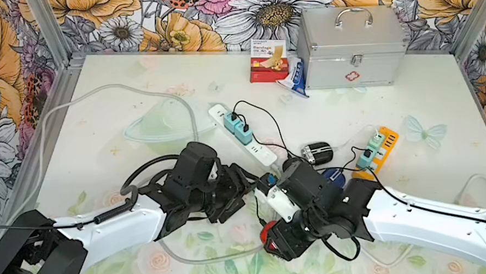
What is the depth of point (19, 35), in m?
1.044
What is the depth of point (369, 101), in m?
1.140
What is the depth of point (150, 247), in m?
0.874
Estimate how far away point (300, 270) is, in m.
0.849
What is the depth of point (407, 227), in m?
0.543
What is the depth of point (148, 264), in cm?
84.9
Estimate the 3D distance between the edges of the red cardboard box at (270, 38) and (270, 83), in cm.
14.5
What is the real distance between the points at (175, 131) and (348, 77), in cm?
48.5
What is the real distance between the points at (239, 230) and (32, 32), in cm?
75.5
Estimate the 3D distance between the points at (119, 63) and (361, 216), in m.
0.887
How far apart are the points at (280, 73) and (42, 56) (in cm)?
66.8
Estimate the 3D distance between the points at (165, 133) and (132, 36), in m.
0.343
